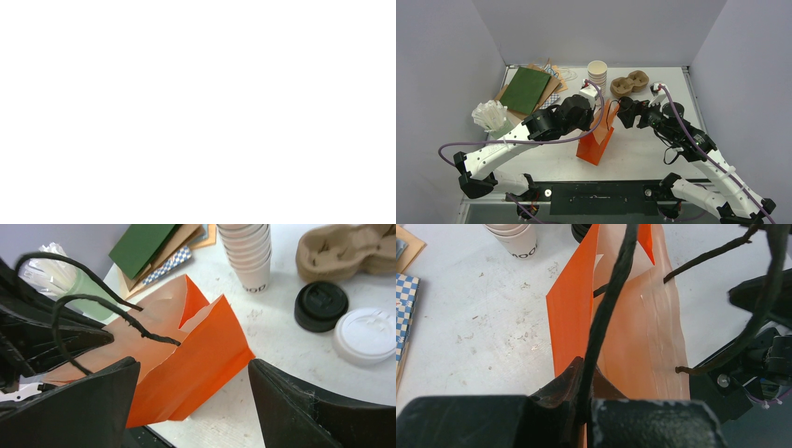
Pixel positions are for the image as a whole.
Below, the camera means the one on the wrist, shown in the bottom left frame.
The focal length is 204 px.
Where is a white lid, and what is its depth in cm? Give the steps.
Location: (366, 336)
Endpoints: (364, 307), (364, 365)
Apparent size = 365 - 307 = 58 px
Real size: about 10.0 cm
Depth = focal length * real size / apparent size = 204 * 10.0 / 58 = 35.2 cm
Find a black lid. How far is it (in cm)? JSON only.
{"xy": [320, 305], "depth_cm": 36.9}
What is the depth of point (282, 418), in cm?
9.1
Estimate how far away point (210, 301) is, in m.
0.543
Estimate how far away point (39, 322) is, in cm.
16.5
